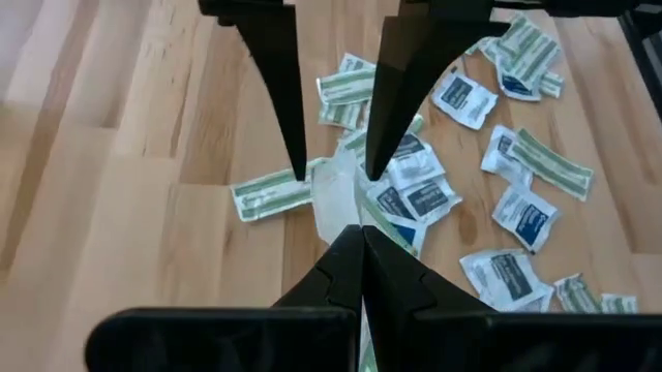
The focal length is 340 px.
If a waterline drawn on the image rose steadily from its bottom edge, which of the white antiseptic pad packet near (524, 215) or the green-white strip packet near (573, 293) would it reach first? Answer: the green-white strip packet
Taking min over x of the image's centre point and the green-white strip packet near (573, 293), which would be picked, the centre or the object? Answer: the centre
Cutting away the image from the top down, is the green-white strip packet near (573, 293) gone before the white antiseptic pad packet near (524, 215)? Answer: no
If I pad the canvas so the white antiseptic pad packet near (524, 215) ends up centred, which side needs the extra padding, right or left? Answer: right
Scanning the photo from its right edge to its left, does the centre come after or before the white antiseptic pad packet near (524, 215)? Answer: after
